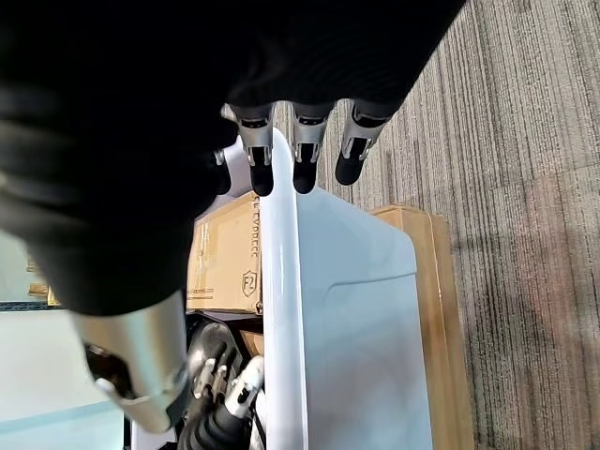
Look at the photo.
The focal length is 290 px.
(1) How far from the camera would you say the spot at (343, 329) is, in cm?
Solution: around 24.5 cm
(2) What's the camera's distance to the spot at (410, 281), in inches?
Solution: around 14.1 in
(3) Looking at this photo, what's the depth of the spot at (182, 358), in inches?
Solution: around 3.2 in
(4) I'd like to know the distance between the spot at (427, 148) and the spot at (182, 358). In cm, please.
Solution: around 56.7 cm
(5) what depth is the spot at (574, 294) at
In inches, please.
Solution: around 15.1 in
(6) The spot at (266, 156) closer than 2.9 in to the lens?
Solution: no
